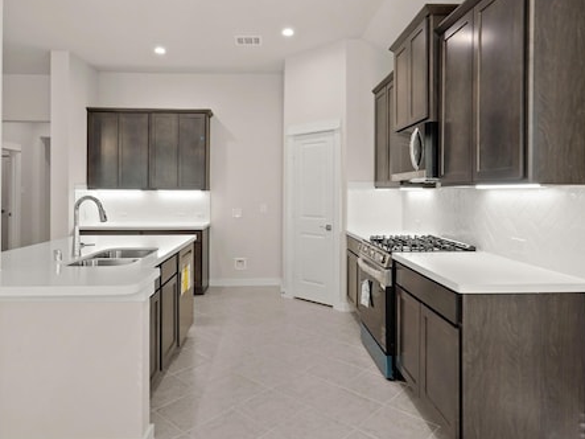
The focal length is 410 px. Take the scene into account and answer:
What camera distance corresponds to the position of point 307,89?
206 inches

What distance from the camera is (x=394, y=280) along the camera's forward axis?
2980mm

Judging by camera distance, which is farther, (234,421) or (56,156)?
(56,156)

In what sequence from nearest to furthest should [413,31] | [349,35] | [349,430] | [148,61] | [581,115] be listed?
[581,115]
[349,430]
[413,31]
[349,35]
[148,61]

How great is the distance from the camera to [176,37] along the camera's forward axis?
4.70 meters

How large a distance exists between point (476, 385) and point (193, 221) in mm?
4723

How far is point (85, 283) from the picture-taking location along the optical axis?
2.00 metres

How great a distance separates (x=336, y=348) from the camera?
368 centimetres

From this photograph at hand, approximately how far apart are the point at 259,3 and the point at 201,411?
3501 mm

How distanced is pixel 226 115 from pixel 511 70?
4.60 m

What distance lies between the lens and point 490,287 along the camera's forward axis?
1971 mm

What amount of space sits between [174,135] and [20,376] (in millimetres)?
4110

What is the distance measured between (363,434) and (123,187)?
4.59 metres

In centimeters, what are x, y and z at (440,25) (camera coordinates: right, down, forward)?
(97, -128, 270)

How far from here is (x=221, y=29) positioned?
4.48m

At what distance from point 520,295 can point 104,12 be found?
14.2ft

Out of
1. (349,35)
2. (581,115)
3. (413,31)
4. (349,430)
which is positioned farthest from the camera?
(349,35)

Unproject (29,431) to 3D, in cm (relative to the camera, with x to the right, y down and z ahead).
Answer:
(-131, 105, 208)

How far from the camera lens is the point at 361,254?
12.5 ft

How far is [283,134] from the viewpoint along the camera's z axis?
19.6 ft

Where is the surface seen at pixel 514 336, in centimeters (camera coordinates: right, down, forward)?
(105, 55, 200)

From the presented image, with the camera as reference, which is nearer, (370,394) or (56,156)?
(370,394)

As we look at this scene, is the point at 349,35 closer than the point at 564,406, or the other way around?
the point at 564,406
